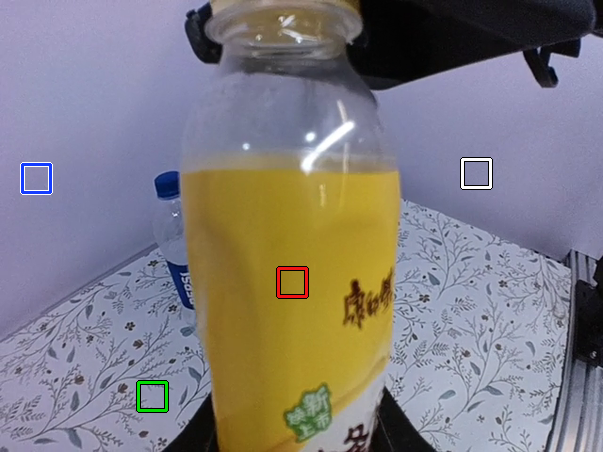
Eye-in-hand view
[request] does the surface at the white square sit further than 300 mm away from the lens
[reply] Yep.
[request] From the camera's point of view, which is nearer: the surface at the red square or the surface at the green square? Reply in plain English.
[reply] Checking the surface at the red square against the surface at the green square, the one with less depth is the surface at the red square.
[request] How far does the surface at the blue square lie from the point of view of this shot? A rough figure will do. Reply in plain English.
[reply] In this image, the depth of the surface at the blue square is roughly 384 mm.
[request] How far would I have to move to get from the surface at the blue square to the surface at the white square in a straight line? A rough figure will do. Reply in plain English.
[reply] The Euclidean distance from the surface at the blue square to the surface at the white square measures 841 mm.
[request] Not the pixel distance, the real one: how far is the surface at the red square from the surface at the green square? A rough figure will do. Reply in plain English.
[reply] The distance of the surface at the red square from the surface at the green square is about 401 mm.
